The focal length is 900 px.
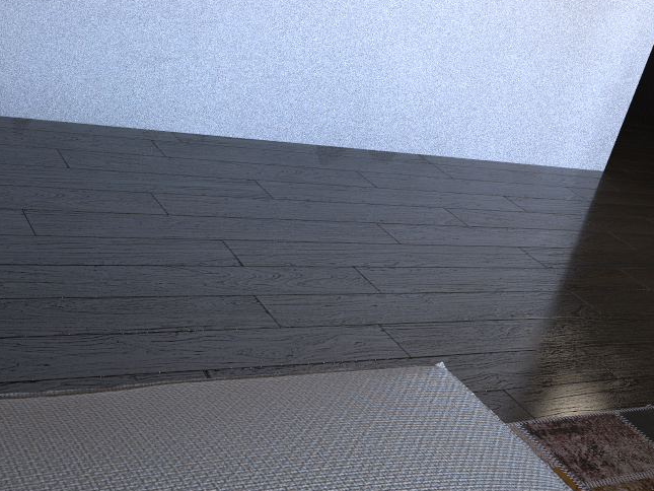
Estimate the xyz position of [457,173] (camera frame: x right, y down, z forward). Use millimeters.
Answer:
(515, -280, 3546)

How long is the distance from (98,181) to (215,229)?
1.25 feet

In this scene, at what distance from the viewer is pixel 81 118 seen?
9.70 ft

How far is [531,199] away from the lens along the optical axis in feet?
11.4

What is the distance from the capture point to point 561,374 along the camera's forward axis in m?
2.14

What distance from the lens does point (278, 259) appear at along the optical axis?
2355mm

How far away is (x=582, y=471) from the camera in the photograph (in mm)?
1744

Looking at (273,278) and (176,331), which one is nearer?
(176,331)

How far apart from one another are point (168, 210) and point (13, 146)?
20.6 inches

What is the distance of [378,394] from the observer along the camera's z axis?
1.12m

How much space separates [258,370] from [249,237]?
2.24 feet

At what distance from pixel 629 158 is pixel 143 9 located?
9.09ft

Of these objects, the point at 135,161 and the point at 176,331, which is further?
the point at 135,161

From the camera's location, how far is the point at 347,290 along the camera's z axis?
2.28 m

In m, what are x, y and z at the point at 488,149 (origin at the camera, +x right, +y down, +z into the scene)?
(0.69, -0.41, 3.83)

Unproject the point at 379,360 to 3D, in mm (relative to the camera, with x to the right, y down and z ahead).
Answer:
(117, 255, 1980)

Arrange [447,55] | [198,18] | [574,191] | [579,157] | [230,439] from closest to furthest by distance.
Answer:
[230,439] → [198,18] → [447,55] → [574,191] → [579,157]

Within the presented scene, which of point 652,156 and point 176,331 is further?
point 652,156

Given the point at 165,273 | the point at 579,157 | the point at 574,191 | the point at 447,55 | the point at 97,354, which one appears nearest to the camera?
the point at 97,354

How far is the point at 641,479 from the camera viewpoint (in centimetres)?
177

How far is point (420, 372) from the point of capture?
1.22 metres

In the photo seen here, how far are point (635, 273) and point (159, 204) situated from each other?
5.17 ft

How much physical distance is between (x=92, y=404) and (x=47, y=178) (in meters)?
1.63
